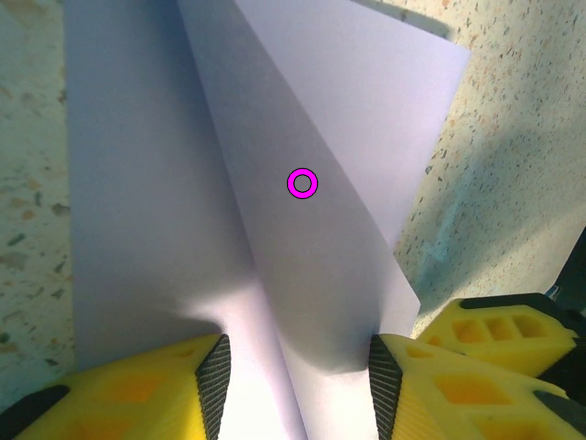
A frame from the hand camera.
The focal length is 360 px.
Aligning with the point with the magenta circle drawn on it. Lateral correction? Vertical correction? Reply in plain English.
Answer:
To line the gripper up with the point with the magenta circle drawn on it, it should move 0.1 cm right and 4.6 cm up.
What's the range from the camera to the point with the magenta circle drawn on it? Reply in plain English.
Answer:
Along the camera's viewing axis, the point with the magenta circle drawn on it is 7.4 cm out.
